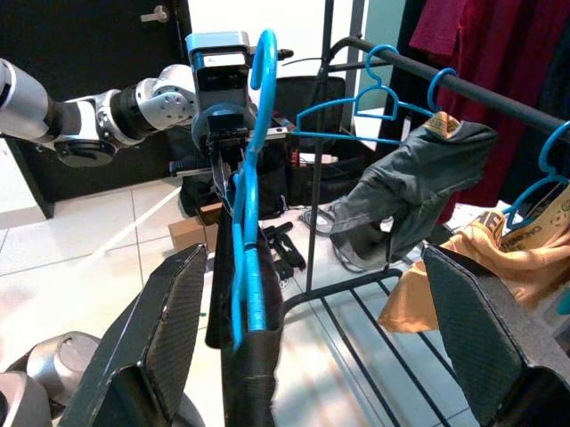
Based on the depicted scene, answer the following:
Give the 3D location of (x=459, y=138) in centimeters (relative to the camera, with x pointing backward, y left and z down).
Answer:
(-52.5, -26.0, -10.4)

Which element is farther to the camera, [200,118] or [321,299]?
[321,299]

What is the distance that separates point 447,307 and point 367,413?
3.367 ft

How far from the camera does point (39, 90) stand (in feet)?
1.117

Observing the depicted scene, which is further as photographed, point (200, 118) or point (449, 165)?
point (449, 165)

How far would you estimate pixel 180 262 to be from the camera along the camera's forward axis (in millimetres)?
94

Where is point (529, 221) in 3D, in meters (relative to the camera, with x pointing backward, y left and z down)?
(-0.407, -0.283, 0.014)

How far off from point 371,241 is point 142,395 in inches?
22.20

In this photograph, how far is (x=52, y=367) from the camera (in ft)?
1.433

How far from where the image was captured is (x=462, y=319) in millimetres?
86

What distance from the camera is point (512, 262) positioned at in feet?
1.270

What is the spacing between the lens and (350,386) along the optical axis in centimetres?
101.6

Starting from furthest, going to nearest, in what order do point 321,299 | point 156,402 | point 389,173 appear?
point 321,299
point 389,173
point 156,402

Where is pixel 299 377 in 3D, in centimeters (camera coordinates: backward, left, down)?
(-103.8, -4.9, 49.2)

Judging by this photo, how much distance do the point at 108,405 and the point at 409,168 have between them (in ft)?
1.756

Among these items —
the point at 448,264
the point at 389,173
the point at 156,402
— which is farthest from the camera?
the point at 389,173

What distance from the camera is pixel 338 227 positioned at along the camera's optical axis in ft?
1.839

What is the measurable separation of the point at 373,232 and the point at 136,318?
0.550 meters

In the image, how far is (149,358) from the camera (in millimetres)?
68

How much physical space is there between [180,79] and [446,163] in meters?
0.412

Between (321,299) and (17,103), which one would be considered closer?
(17,103)

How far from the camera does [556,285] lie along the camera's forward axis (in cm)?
42.8

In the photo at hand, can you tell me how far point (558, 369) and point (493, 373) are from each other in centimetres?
1.2
